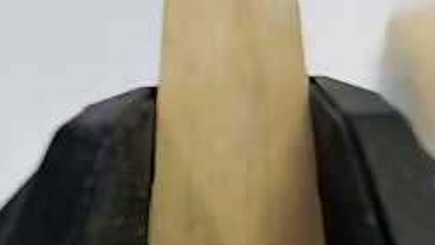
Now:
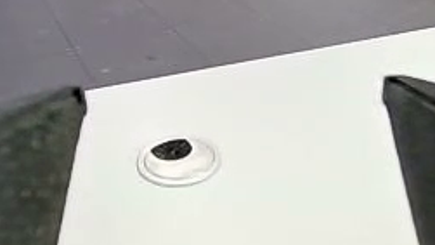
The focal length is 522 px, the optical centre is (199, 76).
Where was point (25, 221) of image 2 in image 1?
on the gripper
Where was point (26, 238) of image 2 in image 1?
on the gripper
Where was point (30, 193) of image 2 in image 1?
on the gripper
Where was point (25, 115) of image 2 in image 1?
on the gripper
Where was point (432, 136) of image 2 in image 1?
on the gripper
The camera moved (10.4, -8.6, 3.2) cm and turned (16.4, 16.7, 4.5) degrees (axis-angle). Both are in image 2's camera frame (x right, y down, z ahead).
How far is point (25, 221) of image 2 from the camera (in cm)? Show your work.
In image 1: it moves with the camera, so can't triangulate
Estimated depth ≈ 7.5 cm
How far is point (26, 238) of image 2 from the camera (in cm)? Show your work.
In image 1: it moves with the camera, so can't triangulate
Estimated depth ≈ 7.5 cm
